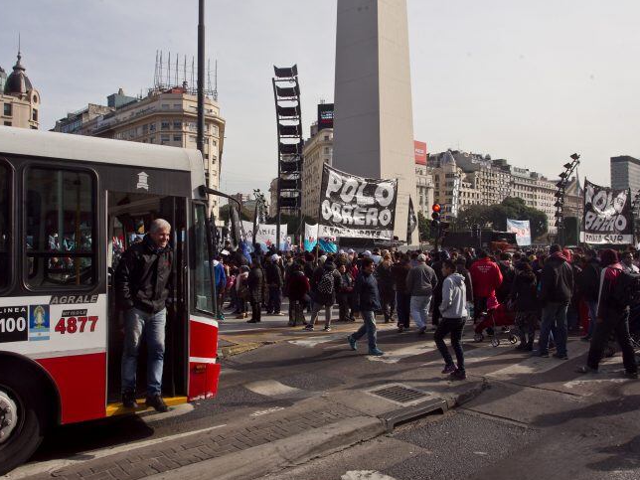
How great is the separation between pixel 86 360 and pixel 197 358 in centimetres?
107

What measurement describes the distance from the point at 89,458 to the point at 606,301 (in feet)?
22.1

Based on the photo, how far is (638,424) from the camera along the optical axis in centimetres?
569

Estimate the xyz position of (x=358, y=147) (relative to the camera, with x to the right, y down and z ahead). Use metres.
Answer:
(2.32, -5.62, 33.22)

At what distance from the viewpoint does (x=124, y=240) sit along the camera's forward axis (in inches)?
266

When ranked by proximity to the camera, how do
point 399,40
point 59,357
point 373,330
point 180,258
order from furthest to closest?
1. point 399,40
2. point 373,330
3. point 180,258
4. point 59,357

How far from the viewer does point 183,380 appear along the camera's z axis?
17.3 feet

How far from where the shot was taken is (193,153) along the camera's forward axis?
5491 mm

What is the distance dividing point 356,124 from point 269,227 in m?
12.3

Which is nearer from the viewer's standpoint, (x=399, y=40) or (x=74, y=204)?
(x=74, y=204)

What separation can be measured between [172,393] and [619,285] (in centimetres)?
603

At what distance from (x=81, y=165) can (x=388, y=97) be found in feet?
97.0

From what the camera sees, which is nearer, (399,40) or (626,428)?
(626,428)

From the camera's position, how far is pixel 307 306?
15.0 m

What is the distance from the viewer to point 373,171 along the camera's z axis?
32785mm

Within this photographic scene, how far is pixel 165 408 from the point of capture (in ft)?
16.2

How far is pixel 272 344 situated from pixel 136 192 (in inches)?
218

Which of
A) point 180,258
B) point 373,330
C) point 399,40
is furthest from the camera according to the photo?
point 399,40

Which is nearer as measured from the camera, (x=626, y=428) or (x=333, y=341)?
(x=626, y=428)

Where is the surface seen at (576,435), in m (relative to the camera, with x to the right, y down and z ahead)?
(2.49, 1.90, 5.38)

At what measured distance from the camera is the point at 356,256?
16.2 metres

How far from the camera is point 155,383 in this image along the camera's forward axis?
4.94m

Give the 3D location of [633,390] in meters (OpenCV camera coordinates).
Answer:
(3.94, 1.89, 6.98)
